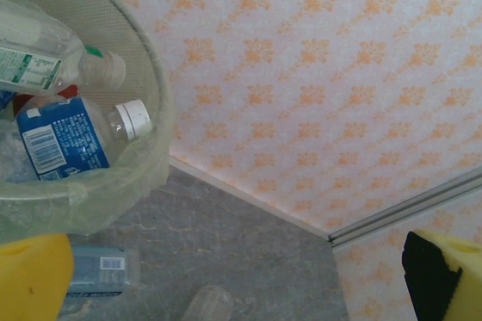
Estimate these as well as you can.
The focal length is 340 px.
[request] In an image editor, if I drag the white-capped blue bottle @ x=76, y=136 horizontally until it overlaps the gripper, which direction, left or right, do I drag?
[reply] right
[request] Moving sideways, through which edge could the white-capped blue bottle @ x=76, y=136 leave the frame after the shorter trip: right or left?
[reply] left
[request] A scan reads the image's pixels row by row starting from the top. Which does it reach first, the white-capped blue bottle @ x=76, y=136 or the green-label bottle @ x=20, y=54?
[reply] the green-label bottle
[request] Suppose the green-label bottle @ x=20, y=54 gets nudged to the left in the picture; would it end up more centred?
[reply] no
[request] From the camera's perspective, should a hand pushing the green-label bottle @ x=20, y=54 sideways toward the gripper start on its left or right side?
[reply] left
